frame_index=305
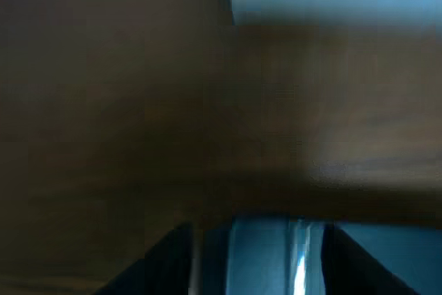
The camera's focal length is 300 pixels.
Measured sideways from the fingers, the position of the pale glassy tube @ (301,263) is 1.2 inches right.
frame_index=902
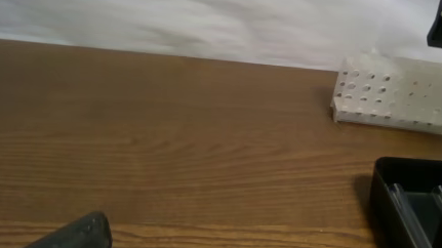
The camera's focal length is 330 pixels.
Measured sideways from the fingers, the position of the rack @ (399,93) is 6.9 inches right.
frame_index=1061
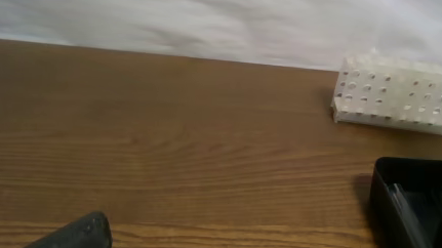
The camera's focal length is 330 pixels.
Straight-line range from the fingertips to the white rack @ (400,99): 17.2 inches.
